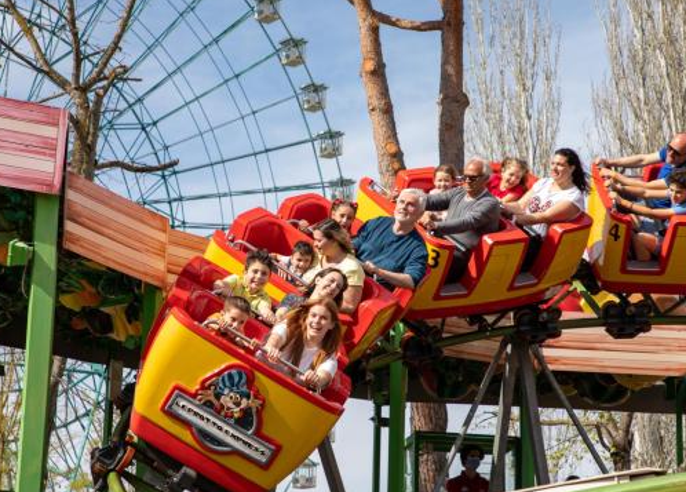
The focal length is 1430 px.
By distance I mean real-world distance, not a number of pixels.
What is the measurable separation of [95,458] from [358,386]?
5.79 metres

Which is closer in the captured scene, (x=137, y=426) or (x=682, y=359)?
(x=137, y=426)

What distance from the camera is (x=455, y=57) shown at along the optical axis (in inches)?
589

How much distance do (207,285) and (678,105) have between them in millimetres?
13075

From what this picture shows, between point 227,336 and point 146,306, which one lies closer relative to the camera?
point 227,336

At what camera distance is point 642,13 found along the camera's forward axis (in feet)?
66.2

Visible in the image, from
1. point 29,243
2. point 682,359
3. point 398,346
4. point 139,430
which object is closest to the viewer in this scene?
point 139,430

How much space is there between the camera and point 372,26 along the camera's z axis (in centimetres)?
1481

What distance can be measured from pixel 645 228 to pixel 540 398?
4.22 metres

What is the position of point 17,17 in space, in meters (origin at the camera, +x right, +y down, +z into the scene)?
(-2.77, -1.95, 12.21)

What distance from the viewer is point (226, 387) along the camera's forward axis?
629cm

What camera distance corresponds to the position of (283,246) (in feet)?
28.0

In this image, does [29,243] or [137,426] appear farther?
[29,243]

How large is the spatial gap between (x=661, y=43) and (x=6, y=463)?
1060 centimetres

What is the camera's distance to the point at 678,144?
9.10 meters

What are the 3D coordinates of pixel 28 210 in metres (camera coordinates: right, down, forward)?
(-1.71, -0.19, 7.77)

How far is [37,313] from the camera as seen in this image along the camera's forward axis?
7.31 metres

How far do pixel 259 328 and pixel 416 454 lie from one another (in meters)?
5.09

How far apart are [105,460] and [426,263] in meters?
2.21

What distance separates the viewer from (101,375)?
1830 cm

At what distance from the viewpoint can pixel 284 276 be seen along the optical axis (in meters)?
7.78

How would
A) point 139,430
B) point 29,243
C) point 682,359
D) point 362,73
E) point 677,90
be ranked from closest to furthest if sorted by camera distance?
point 139,430, point 29,243, point 682,359, point 362,73, point 677,90

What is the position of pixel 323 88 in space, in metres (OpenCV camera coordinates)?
(-0.33, -2.58, 23.52)
